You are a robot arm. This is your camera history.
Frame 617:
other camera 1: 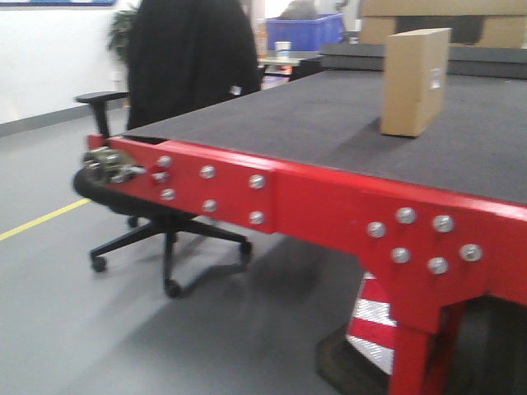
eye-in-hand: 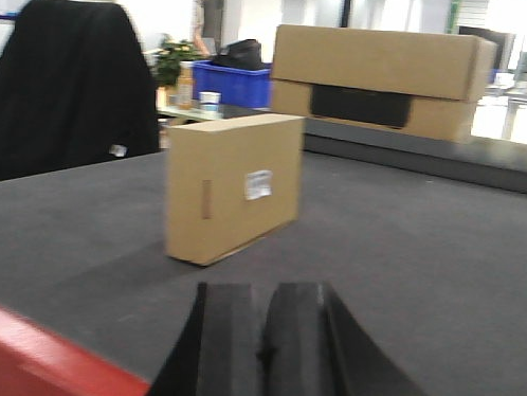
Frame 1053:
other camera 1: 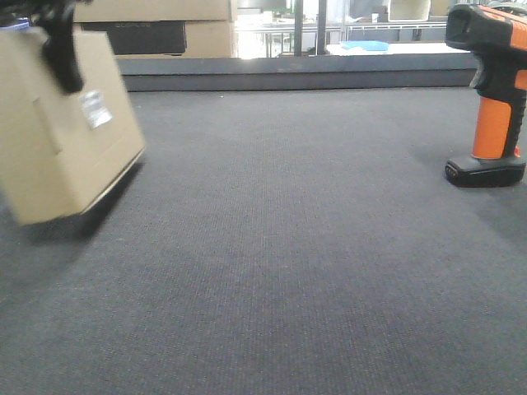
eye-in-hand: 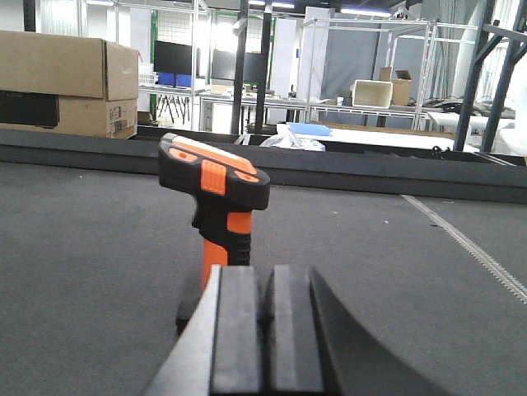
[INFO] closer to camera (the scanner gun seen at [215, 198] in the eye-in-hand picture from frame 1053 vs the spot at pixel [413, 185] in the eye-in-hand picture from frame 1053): The scanner gun seen at [215, 198] in the eye-in-hand picture from frame 1053
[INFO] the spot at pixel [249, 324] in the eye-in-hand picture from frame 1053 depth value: 9.0 centimeters
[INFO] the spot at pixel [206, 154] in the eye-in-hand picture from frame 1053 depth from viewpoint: 35.3 centimeters
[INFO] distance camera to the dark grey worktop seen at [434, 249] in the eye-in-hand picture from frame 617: 67.9 centimeters
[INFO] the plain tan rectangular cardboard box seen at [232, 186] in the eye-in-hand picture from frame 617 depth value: 56.4 centimeters
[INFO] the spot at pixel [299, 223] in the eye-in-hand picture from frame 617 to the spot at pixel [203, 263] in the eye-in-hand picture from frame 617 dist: 20.7 centimeters
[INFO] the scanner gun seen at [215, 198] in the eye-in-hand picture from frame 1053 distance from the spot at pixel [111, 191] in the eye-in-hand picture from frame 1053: 53.0 centimeters
